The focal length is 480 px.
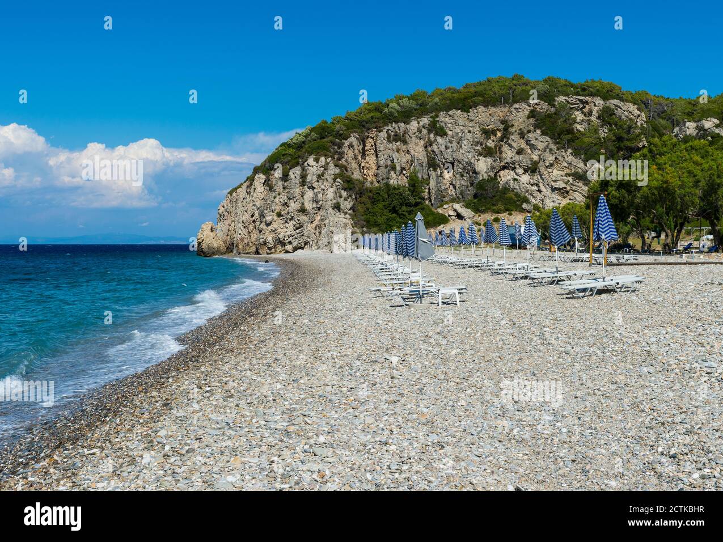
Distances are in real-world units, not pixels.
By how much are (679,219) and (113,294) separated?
137 feet

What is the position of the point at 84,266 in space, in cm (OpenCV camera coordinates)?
(-4088, -70, 7041)

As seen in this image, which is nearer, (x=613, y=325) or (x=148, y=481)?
(x=148, y=481)

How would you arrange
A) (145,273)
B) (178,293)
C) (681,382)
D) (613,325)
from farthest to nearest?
1. (145,273)
2. (178,293)
3. (613,325)
4. (681,382)

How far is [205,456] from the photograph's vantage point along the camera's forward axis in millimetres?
6210

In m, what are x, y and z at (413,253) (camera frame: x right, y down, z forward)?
(2.14, -0.71, 19.47)

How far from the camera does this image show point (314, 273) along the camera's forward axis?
41.1m

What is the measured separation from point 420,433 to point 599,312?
384 inches

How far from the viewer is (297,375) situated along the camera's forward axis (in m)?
9.80

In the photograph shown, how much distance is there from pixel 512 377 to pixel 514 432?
7.76ft

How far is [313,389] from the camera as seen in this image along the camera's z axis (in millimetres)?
8786

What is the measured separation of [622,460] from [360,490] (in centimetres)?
302

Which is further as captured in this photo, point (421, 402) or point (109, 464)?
point (421, 402)

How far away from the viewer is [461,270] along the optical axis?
110 ft

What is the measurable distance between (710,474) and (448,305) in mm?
12325

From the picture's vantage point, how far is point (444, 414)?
709 centimetres

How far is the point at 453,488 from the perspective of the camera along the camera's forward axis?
5.07 m

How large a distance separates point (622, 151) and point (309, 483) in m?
71.5

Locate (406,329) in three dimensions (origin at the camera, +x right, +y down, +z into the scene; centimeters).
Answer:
(127, 166, 1348)

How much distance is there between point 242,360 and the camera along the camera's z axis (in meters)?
11.7

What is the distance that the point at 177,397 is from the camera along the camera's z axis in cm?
924
